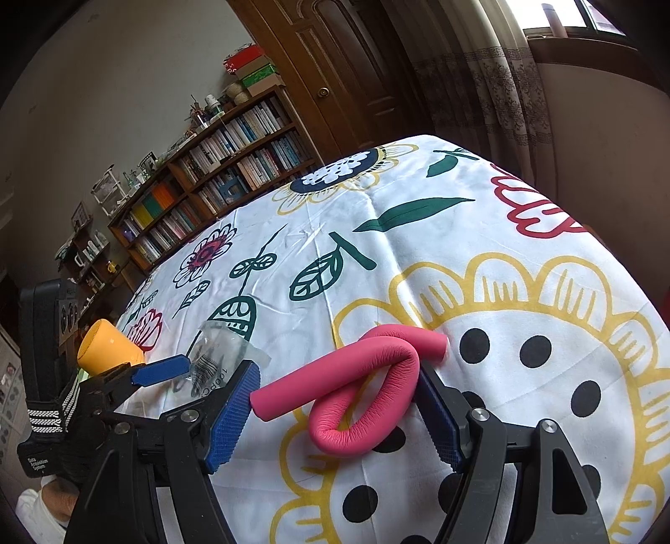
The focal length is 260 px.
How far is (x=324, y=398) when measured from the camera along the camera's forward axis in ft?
0.353

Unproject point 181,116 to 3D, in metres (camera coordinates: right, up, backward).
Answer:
(-1.025, 1.174, -1.152)

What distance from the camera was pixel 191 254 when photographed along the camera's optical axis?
0.439m

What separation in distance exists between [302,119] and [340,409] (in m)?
1.671

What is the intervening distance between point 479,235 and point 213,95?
1758 mm

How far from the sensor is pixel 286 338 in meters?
0.180

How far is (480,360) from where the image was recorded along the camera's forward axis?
110mm

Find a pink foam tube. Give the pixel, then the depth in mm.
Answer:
(356, 389), 111 mm

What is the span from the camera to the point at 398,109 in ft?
4.360

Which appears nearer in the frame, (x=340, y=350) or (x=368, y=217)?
(x=340, y=350)

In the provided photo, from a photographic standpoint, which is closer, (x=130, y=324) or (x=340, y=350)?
(x=340, y=350)

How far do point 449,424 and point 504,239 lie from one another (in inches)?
5.60

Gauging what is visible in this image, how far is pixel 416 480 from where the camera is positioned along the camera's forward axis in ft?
0.283

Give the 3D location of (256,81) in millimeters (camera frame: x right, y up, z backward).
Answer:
(-452, 1198, -1026)

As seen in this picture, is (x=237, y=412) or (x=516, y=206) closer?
(x=237, y=412)

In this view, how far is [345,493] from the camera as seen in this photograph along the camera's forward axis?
9.4cm

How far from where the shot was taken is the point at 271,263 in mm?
261

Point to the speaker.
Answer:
[109, 347]

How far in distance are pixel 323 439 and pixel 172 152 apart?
5.767 ft
